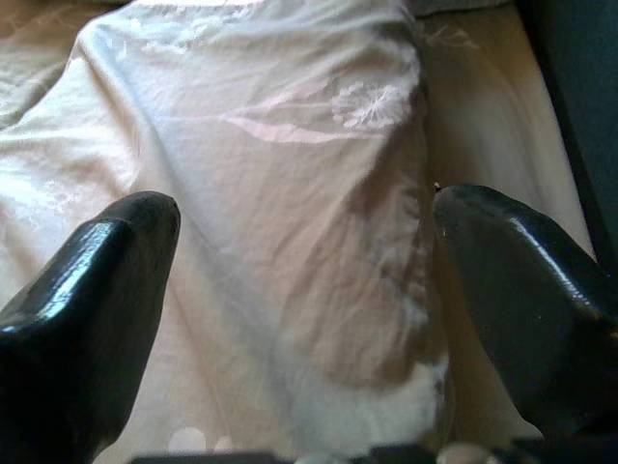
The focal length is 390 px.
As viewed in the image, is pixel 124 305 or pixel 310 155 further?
pixel 310 155

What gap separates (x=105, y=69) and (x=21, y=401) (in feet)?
1.255

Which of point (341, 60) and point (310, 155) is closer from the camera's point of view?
point (310, 155)

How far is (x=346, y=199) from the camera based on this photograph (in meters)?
0.206

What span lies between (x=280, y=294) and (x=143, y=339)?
0.109 metres

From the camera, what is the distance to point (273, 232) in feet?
0.698

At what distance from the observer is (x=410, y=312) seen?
0.190 meters

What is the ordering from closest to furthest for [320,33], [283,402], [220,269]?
[283,402] → [220,269] → [320,33]

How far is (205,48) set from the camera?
1.266ft

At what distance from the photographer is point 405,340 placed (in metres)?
0.181

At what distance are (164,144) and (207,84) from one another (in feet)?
0.270

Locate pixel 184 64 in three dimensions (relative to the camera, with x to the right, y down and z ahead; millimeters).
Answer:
(-117, -158, 371)

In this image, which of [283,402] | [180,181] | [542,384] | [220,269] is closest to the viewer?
[542,384]

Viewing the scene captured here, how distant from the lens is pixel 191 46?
0.392m

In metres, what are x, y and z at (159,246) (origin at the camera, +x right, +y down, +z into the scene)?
(-0.033, 0.004, 0.088)

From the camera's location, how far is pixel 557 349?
62 millimetres

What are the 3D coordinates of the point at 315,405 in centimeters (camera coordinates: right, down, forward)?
(0.4, 7.3, 15.8)

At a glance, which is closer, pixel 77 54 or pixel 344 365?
pixel 344 365

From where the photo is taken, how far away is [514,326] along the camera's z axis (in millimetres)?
72

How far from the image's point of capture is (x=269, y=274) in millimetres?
196

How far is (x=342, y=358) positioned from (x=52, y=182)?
0.244m

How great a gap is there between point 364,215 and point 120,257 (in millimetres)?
152

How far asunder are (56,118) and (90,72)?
0.198 feet
